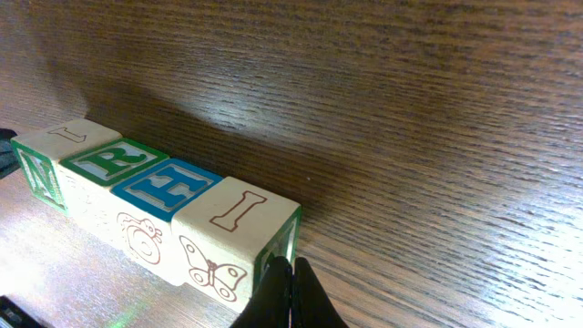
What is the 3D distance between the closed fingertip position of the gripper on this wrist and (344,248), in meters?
0.021

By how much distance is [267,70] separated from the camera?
88 mm

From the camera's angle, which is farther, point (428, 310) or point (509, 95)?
point (428, 310)

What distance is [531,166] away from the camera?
67 millimetres

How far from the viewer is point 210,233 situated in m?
0.085

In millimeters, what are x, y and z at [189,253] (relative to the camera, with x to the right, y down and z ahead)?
(-31, 28, 90)

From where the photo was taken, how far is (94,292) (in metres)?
0.243

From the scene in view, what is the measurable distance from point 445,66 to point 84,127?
0.482ft

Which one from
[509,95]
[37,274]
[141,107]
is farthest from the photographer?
[37,274]

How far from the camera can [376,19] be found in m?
0.070

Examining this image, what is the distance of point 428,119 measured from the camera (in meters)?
0.073

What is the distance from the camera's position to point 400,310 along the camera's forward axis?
0.330 ft

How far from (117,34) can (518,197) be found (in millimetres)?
140

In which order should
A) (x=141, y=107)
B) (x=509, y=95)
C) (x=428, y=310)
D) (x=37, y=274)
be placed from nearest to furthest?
1. (x=509, y=95)
2. (x=428, y=310)
3. (x=141, y=107)
4. (x=37, y=274)

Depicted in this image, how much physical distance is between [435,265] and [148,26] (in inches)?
4.84

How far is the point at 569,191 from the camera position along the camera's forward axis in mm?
65

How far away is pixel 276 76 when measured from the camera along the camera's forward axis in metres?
0.088

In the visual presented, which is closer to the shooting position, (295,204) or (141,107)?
(295,204)

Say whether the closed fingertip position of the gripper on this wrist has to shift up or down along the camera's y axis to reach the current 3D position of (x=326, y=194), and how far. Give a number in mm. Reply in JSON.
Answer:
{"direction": "up", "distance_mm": 25}

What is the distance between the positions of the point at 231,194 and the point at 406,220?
0.186 ft

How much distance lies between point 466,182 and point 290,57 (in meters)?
0.057

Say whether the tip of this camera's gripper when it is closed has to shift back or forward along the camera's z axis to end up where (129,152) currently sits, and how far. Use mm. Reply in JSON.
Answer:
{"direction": "forward", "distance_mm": 27}

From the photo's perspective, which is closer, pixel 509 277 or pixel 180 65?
pixel 509 277

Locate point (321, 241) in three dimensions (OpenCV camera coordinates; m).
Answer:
(0.011, 0.028, 0.105)

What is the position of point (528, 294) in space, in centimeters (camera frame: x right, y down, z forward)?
(6.4, 3.5, 7.8)

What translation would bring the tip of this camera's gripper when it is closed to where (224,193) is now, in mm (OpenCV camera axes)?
(-22, -24, 7)

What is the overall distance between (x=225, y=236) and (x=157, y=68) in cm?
6.8
